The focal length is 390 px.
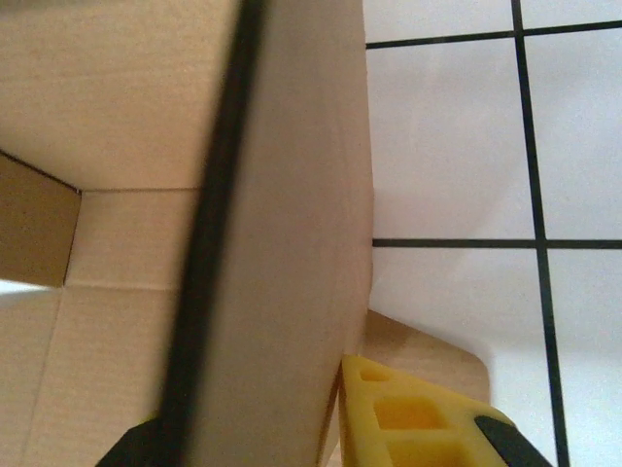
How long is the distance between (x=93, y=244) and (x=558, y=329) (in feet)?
0.743

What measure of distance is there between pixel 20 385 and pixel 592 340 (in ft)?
0.823

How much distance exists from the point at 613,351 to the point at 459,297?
55 mm

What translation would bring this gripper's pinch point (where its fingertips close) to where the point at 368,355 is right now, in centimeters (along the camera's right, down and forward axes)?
(2.1, 1.2, 5.8)

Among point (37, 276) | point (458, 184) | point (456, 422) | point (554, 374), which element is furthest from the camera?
point (37, 276)

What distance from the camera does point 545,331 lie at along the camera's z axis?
0.142 m

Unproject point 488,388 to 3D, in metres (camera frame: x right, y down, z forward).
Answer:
(0.065, 0.056, 0.140)

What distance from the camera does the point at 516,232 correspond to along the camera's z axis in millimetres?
153

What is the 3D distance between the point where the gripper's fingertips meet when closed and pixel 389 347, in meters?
0.065

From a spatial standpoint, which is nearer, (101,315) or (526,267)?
(526,267)

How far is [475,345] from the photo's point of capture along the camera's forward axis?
145 millimetres

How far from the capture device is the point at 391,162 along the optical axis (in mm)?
170

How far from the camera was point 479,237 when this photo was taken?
15.5 cm

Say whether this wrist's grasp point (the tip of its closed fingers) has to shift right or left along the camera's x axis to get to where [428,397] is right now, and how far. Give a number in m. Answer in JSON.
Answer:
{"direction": "right", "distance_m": 0.019}

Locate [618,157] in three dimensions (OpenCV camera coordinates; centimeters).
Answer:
(12.4, -3.2, 15.3)

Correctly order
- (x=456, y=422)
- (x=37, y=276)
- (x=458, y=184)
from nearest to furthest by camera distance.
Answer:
1. (x=456, y=422)
2. (x=458, y=184)
3. (x=37, y=276)

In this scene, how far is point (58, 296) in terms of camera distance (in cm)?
20.5

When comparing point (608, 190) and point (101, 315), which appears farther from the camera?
point (101, 315)

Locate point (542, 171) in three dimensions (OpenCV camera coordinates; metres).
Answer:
(0.096, -0.027, 0.157)

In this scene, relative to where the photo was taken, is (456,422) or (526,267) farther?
(526,267)

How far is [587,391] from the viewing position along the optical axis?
0.134 metres

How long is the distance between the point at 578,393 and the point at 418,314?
0.198ft

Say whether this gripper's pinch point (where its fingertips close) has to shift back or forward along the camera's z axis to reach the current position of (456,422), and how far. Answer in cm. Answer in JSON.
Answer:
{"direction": "back", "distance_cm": 3.2}

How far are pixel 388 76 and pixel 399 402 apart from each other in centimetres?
15.6

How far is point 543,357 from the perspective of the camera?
0.458ft

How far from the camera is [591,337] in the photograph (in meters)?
0.138

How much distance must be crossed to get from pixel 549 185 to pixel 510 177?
15mm
